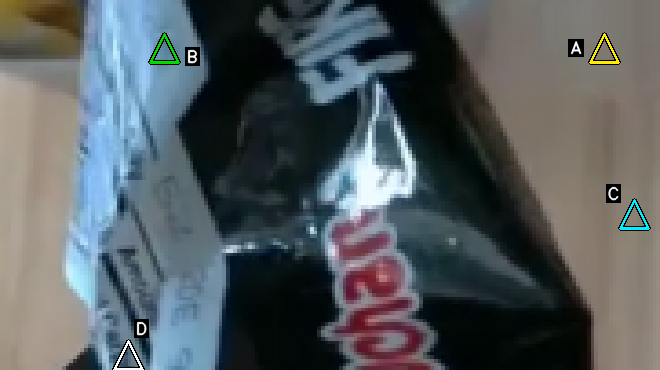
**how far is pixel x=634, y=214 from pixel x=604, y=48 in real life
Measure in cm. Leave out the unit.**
5.5

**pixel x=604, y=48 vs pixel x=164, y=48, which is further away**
pixel x=604, y=48

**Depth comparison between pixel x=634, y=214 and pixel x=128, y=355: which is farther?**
pixel x=634, y=214

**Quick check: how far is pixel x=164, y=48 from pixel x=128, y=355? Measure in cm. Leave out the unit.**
2.9

